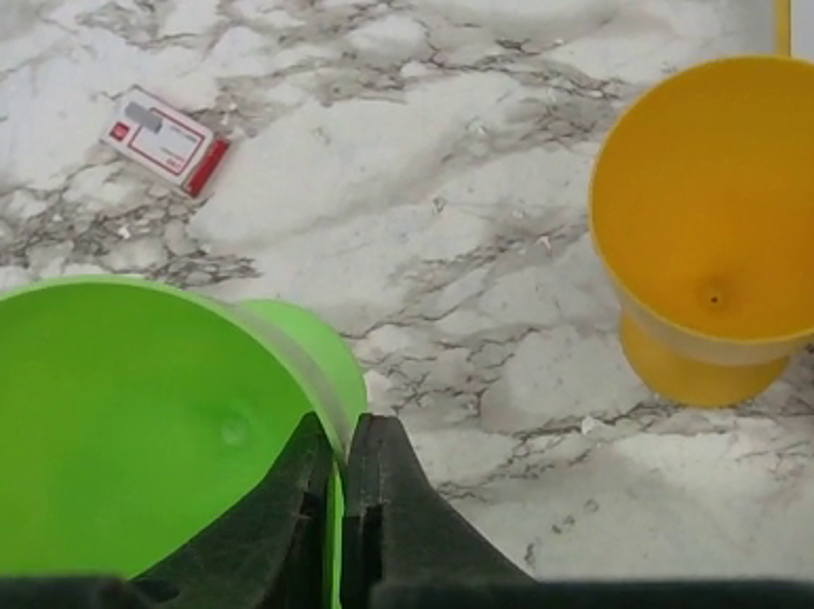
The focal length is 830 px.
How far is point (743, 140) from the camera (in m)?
0.260
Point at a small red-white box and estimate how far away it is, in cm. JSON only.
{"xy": [152, 133], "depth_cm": 46.4}
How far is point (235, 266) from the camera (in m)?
0.451
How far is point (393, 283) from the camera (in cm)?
42.3
